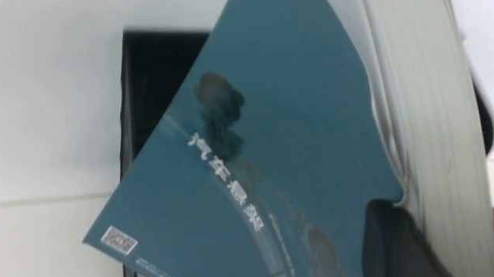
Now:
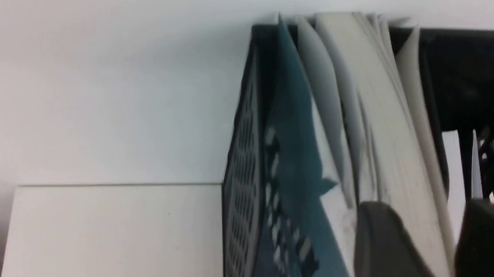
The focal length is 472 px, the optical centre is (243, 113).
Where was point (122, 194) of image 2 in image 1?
[13, 214]
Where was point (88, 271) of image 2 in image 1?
out of view
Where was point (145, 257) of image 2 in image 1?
[39, 269]
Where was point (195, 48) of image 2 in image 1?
[69, 59]
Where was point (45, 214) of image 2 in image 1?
out of view
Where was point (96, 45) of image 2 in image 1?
out of view
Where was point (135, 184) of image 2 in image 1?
[25, 203]
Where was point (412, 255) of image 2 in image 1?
on the gripper
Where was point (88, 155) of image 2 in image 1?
out of view
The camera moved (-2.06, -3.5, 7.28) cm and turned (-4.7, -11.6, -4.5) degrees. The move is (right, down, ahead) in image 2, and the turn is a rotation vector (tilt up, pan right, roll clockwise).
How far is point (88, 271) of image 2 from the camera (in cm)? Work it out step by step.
In image 1: out of view, so can't triangulate
Depth ~ 45.4 cm
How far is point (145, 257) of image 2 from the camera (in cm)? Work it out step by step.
In image 1: (39, 269)
Lens distortion: small
Without the rotation = (39, 269) rotated by (4.7, 11.6, 4.5) degrees = (139, 207)
Disparity in y = 207 - 257 = -50 px
Pixels from centre = 207 - 113 = 94 px
Depth = (focal length * move down - pixels from centre * move ahead) / disparity = (472 * (-3.5) - 94 * 7.28) / (-50) = (-1652 - 684.32) / (-50) = -2336.32 / (-50) = 46.7 cm
